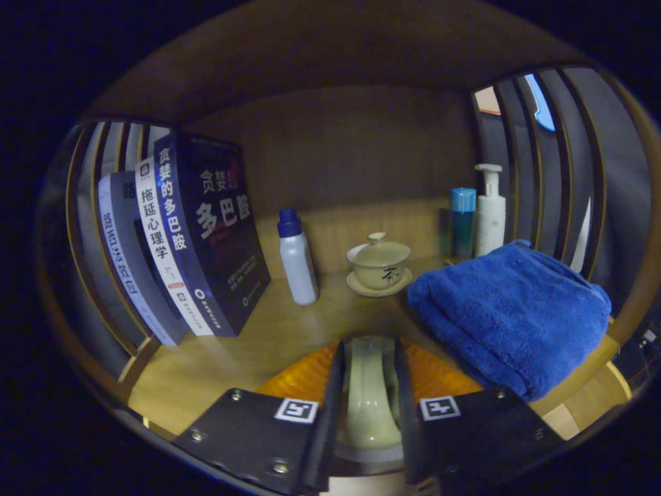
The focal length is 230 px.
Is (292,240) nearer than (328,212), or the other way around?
(292,240)

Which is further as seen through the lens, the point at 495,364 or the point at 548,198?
the point at 548,198

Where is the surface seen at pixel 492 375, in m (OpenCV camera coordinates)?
(0.100, 0.096, 0.095)

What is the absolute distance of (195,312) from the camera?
222 mm

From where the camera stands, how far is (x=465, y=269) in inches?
7.54

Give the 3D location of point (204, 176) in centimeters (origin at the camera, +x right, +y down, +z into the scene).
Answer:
(-14.7, -9.2, 21.4)

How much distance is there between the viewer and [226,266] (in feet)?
0.831

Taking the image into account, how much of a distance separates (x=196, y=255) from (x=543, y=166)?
411 mm

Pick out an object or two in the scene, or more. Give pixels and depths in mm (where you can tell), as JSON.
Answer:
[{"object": "pale green cup", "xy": [370, 396], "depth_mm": 90}, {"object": "countertop", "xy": [222, 358], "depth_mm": 200}, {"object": "slats", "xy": [565, 165]}]

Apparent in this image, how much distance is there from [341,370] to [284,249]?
0.183m

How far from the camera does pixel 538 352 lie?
7.8 cm

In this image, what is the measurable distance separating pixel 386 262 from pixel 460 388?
0.188 metres

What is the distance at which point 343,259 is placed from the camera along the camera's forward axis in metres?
0.367

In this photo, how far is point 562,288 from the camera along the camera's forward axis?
0.119m

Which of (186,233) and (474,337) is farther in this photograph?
(186,233)

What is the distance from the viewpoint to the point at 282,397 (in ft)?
0.237

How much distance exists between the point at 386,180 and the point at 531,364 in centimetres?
32.4

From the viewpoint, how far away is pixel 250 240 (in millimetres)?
331
